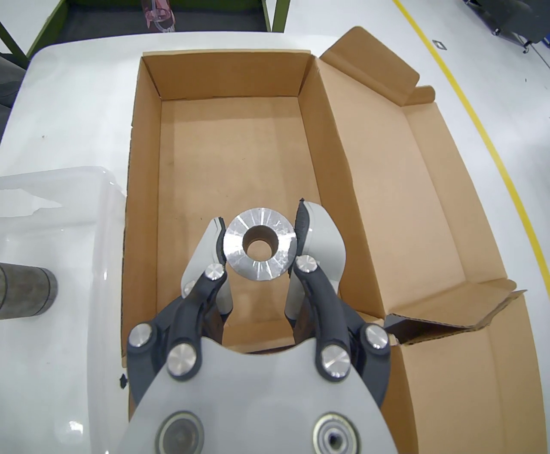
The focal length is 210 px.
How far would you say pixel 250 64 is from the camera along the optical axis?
261mm

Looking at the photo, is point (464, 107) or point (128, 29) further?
point (464, 107)

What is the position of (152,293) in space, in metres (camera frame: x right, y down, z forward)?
(-0.119, 0.078, 0.208)

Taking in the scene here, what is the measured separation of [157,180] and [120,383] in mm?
205

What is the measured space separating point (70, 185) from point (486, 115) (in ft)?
7.428

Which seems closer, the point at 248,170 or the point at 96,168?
the point at 96,168

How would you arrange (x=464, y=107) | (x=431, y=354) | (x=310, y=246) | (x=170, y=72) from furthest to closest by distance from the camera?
(x=464, y=107), (x=170, y=72), (x=431, y=354), (x=310, y=246)

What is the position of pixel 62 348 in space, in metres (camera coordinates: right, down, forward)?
(-0.216, 0.138, 0.196)

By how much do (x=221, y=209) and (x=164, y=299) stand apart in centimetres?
11.7

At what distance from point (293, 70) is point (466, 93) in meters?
1.980

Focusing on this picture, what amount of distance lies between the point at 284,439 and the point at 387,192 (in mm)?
241

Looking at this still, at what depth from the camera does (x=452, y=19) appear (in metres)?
1.812

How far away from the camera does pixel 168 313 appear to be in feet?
0.263

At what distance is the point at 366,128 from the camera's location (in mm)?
254

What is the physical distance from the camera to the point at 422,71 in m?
1.373

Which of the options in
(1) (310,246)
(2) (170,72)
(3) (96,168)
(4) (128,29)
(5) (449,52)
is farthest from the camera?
(5) (449,52)

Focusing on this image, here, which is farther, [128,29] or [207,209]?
[128,29]

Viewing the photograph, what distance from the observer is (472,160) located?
46.19 inches

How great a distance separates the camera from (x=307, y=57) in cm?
26.1

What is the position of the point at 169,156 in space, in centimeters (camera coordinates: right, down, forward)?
(-13.1, -8.0, 26.7)

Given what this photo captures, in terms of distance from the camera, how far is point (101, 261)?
5.37 inches

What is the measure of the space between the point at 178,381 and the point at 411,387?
20.1 cm

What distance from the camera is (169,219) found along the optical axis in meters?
0.243
